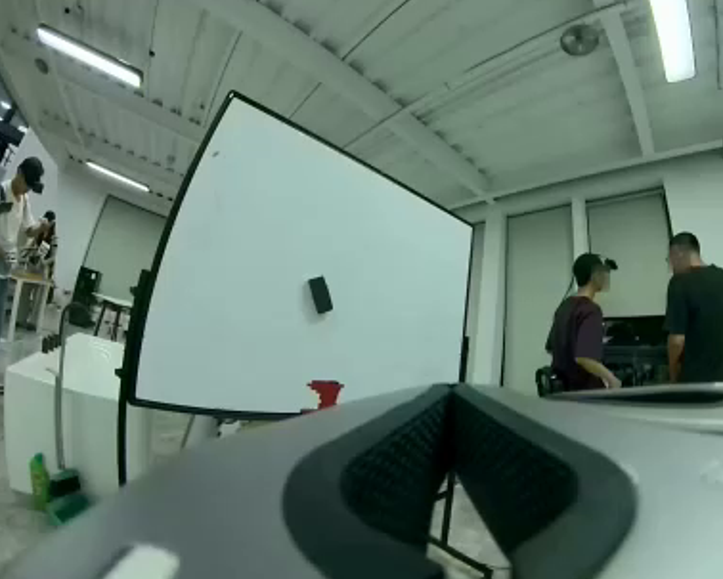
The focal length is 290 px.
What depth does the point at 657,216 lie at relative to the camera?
1.38 meters

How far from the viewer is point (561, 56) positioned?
1041 mm

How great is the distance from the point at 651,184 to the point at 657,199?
0.449 feet

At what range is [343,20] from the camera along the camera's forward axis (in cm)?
131.2

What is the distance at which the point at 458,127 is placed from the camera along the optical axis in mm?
1926

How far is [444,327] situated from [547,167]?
195.9cm

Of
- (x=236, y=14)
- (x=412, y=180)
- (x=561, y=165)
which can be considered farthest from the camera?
(x=412, y=180)

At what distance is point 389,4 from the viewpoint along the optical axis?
1138mm

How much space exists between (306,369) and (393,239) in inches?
19.40

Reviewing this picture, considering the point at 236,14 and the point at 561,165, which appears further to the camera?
the point at 561,165

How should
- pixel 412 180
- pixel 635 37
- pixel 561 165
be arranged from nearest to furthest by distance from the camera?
pixel 635 37
pixel 561 165
pixel 412 180

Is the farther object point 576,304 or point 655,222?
point 655,222

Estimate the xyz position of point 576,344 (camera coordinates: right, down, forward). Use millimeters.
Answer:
(929, 284, 1047)

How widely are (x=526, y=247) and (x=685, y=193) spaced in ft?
4.68

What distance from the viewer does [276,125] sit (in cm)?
76.5

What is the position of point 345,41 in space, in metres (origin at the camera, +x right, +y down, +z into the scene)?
(-0.206, -1.511, 1.456)

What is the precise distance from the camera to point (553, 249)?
6.838 ft

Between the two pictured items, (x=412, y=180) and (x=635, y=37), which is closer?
(x=635, y=37)

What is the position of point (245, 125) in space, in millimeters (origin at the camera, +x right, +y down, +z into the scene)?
(-335, -424, 723)

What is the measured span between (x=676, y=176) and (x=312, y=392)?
263.5 centimetres

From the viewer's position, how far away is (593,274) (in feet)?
3.75

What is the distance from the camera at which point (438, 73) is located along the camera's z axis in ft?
4.91

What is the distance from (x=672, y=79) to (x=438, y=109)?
1537 mm
